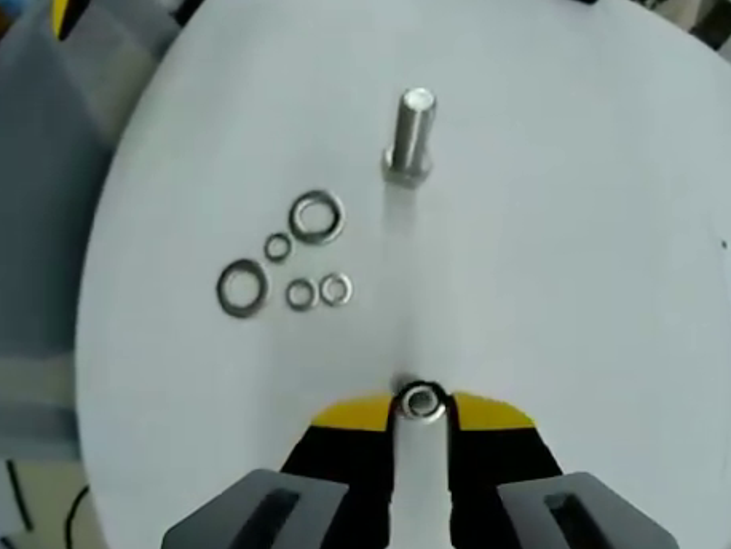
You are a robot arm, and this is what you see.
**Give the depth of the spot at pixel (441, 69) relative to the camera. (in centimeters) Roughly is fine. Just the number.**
23

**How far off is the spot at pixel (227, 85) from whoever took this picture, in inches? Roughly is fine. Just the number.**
9

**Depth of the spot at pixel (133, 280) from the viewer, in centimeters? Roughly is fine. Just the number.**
20

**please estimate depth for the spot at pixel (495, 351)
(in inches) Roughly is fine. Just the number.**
7

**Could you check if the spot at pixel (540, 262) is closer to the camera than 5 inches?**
nope

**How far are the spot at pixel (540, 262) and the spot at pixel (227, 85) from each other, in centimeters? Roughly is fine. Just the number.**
27

